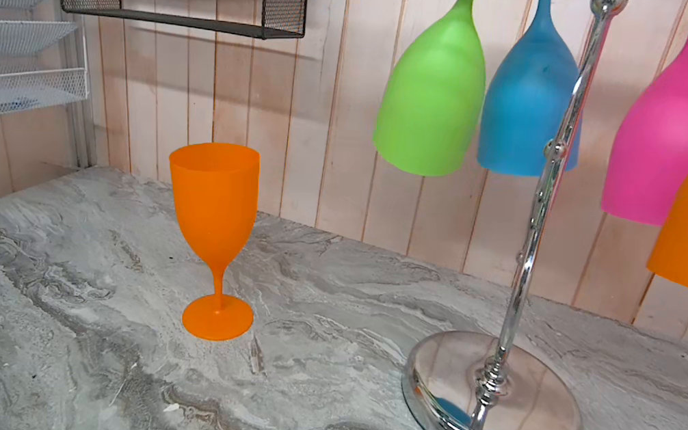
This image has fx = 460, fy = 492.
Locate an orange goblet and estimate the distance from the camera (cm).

(217,221), 39 cm

